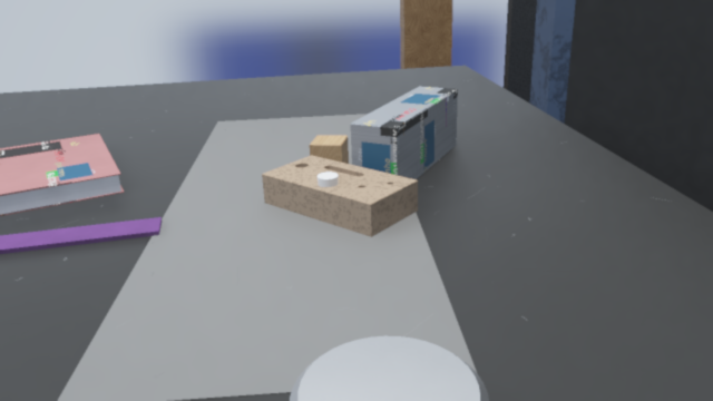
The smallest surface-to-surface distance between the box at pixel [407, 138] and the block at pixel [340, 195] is 0.7 centimeters.
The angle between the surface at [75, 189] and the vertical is 1°.
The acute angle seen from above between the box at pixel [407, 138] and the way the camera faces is 28°.
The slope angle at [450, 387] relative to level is 0°.
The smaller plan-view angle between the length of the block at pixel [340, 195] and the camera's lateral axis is 40°.
